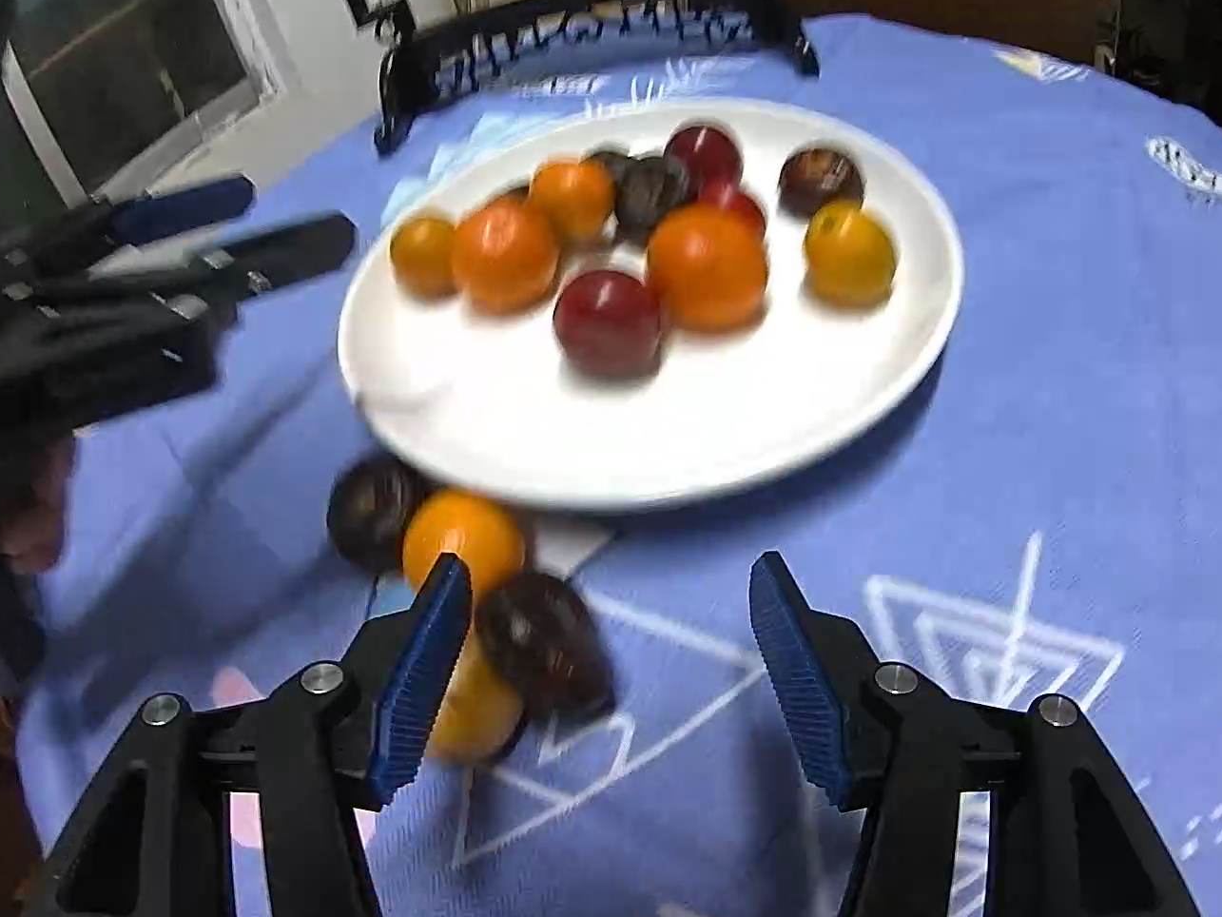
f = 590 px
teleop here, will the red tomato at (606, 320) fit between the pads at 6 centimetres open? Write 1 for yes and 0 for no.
1
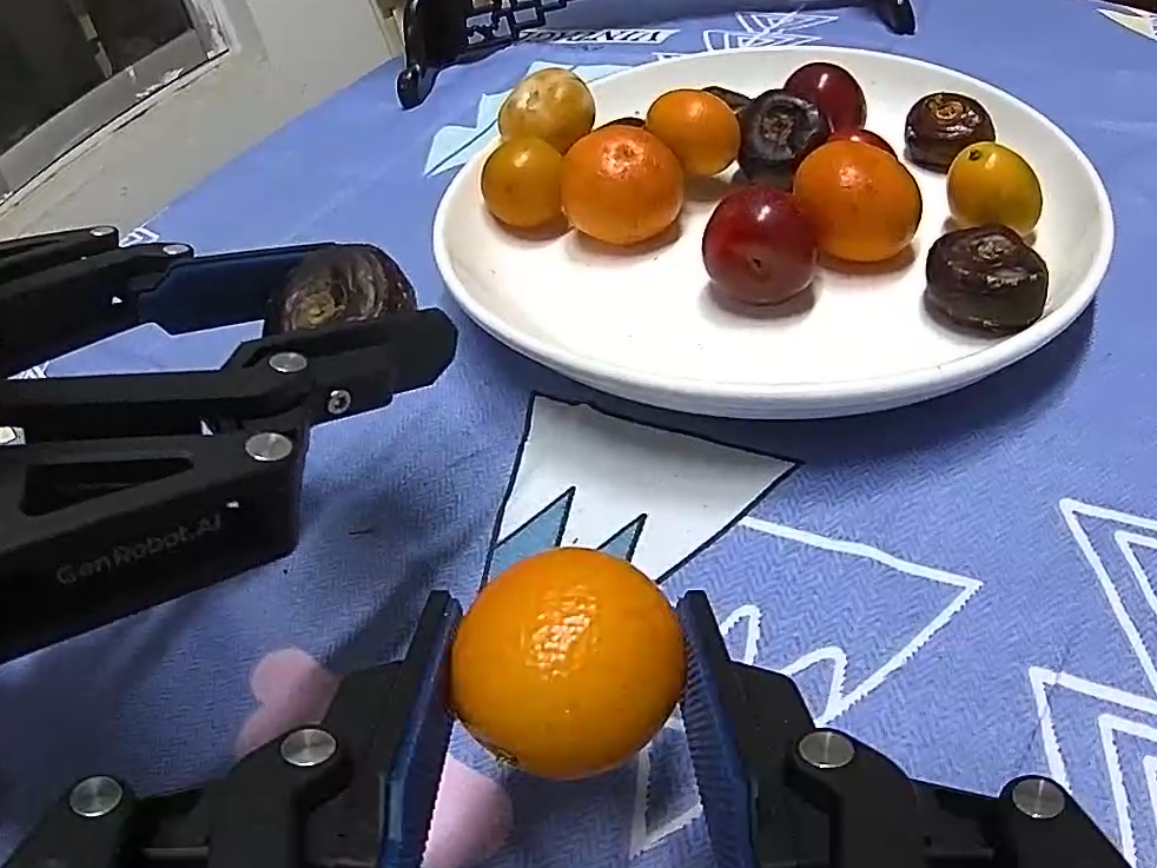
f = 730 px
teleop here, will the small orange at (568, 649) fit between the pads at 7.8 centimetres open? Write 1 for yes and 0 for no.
1
